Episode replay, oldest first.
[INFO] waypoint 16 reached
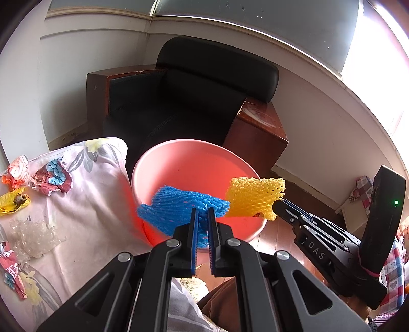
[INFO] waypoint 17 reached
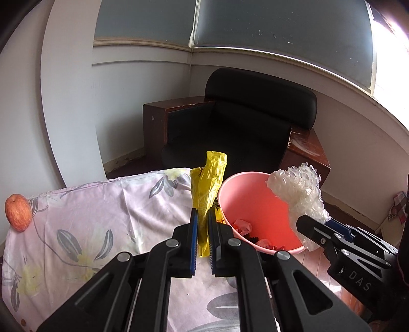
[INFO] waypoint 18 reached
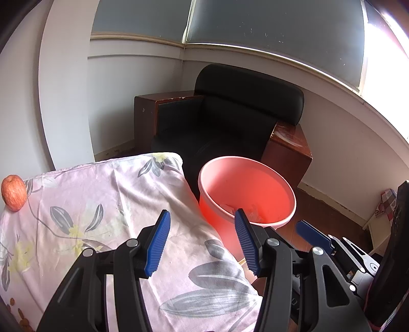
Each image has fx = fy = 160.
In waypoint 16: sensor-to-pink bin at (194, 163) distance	344 mm.
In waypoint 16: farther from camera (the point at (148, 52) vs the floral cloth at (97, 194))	The point at (148, 52).
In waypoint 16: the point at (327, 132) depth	896 mm.
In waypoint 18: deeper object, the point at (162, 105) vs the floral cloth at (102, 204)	The point at (162, 105).
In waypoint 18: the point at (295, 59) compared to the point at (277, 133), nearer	The point at (277, 133).
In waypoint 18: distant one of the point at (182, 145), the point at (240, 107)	The point at (240, 107).
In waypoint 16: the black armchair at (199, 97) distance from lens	850 mm.
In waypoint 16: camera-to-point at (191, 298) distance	145 mm.
